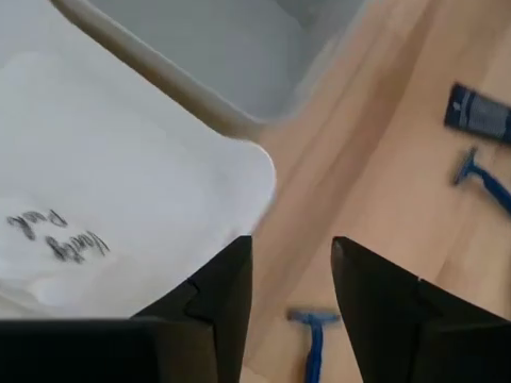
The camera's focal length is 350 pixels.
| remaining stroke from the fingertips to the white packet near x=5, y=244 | 4 cm |
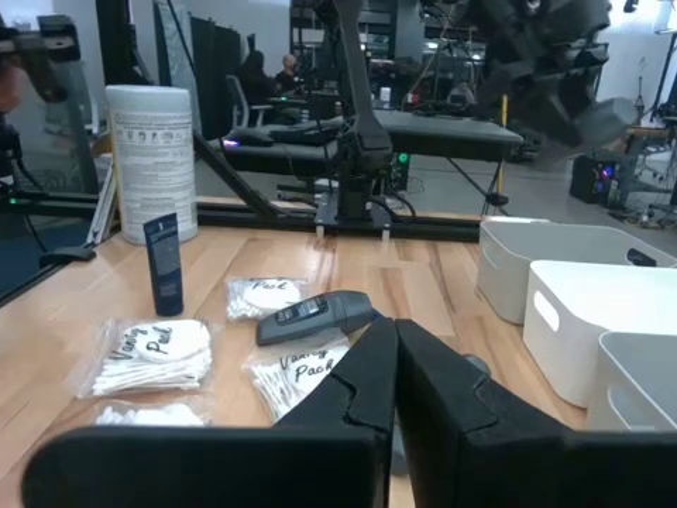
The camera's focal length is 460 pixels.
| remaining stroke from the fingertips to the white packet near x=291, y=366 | 22 cm |
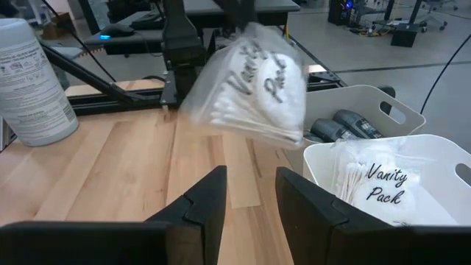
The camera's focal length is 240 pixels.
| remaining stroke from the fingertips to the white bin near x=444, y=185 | 17 cm |
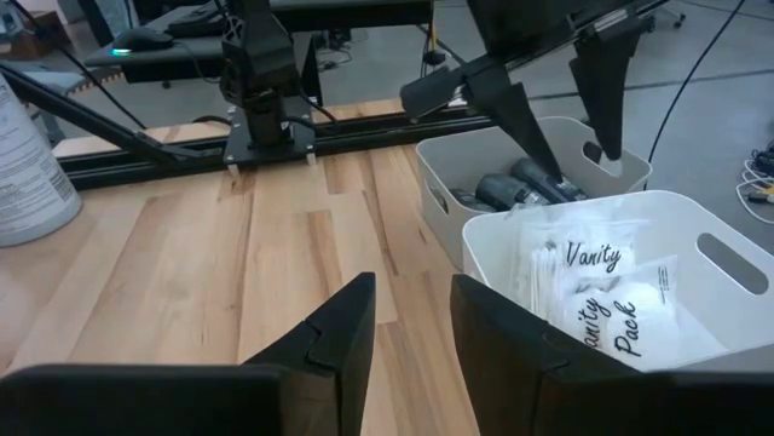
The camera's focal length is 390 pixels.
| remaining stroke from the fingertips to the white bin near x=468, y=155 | 33 cm |
